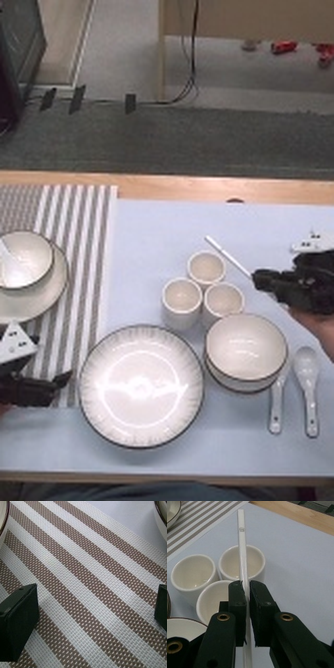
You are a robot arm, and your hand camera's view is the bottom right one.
- Is the white chopstick at x=241, y=543 nearer than 9 cm to the camera or not? Write 1 for yes and 0 for no.
- 0
- In this image, is the point at x=167, y=594 over 36 cm away from the camera? Write 1 for yes and 0 for no.
- 0
- Find the real distance, not the image one, between the white chopstick at x=241, y=543 and the point at x=266, y=595. A rough figure will do.
- 6 cm
